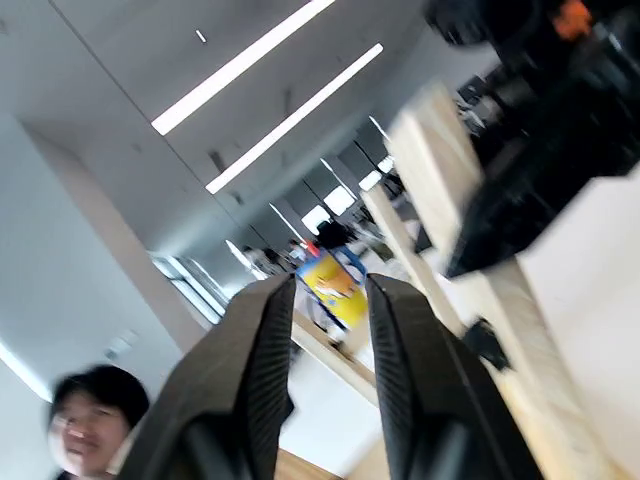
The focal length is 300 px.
**Distance of pixel (x=268, y=304) from the lens?**
71 millimetres.

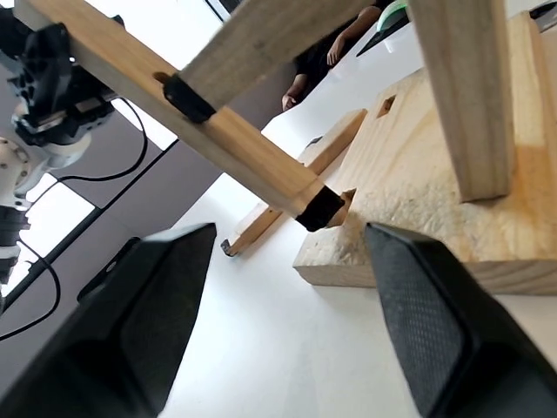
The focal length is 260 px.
**Distance of pixel (x=284, y=195) from the lens?**
157 millimetres.

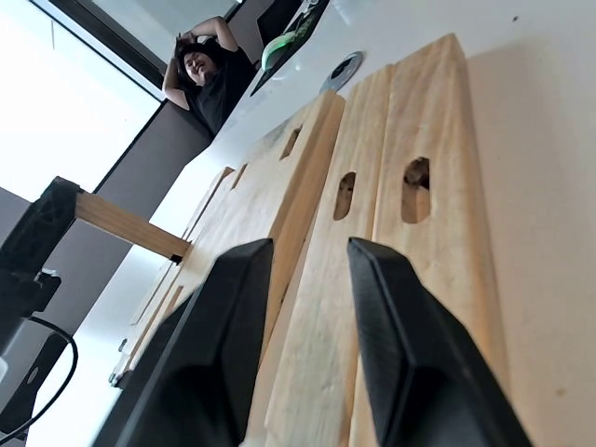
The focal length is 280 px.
**Distance of pixel (x=230, y=223) from the lens?**
224 millimetres.

